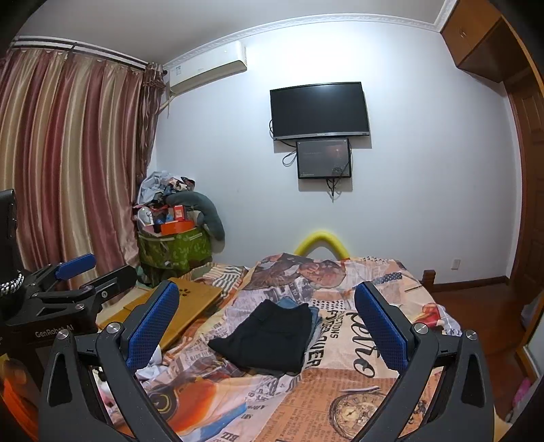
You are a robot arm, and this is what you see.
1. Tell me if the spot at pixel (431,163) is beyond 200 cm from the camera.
no
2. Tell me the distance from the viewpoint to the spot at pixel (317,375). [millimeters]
373 mm
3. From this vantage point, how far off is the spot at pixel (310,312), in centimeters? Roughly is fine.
59 cm
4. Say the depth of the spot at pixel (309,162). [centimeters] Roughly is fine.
145 cm
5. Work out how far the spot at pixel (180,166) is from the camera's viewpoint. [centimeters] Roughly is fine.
190 cm
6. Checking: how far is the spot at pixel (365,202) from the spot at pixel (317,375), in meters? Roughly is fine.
1.34 m
